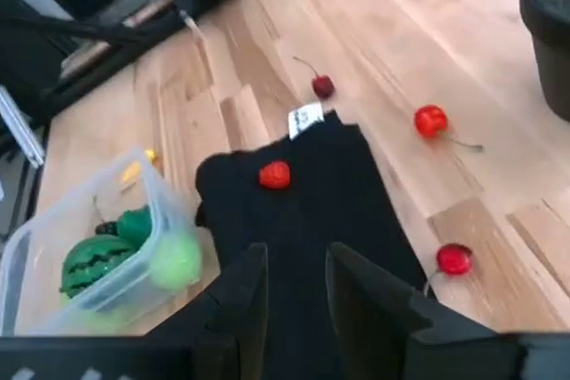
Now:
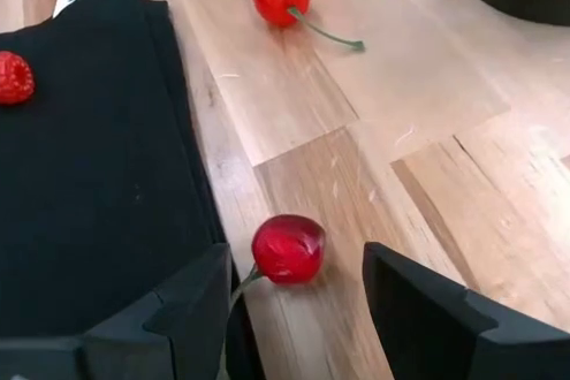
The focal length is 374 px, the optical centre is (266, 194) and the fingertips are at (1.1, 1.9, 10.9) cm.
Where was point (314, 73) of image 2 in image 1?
[455, 165]
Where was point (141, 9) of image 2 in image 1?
[345, 132]
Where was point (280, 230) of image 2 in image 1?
[449, 250]
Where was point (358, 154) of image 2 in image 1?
[485, 210]
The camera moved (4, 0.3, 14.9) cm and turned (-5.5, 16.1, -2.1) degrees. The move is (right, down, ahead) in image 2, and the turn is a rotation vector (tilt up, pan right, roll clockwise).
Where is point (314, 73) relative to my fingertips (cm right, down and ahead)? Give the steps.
Same point in image 1: (455, 165)
Lens distortion: small
Corrected for the turn = (455, 165) rotated by (5.5, -16.1, 2.1) degrees = (339, 137)
Shift in y = 137 − 73 = 64 px
Pixels from centre = 137 − 194 = -57 px
Depth = (focal length × move down − pixels from centre × move ahead) ÷ shift = (374 × 0.3 − (-57) × 14.9) ÷ 64 = (112.2 − (-849.3)) ÷ 64 = 961.5 ÷ 64 = 15.0 cm
Right of the camera = (x − centre x) × depth ÷ focal length = (314 − 266) × 15.0 ÷ 374 = 1.9 cm
Down from the camera = (y − centre y) × depth ÷ focal length = (73 − 194) × 15.0 ÷ 374 = -4.9 cm
From the fingertips = (right, down, depth) − fingertips = (1.9, -4.9, 15.0) − (1.1, 1.9, 10.9) = (0.8, -6.8, 4.1) cm
Between the fingers? no
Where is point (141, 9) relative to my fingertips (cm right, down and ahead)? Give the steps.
Same point in image 1: (345, 132)
Lens distortion: small
Corrected for the turn = (345, 132) rotated by (5.5, -16.1, 2.1) degrees = (242, 97)
Shift in x = 242 − 141 = 101 px
Pixels from centre = 242 − 266 = -24 px
Depth = (focal length × move right − pixels from centre × move ahead) ÷ shift = (374 × 4 − (-24) × 14.9) ÷ 101 = (1496 − (-357.6)) ÷ 101 = 1853.6 ÷ 101 = 18.4 cm
Right of the camera ≈ -6.3 cm
Down from the camera ≈ -9.2 cm
From the fingertips = (right, down, depth) − fingertips = (-6.3, -9.2, 18.4) − (1.1, 1.9, 10.9) = (-7.4, -11.1, 7.5) cm
Between the fingers? no
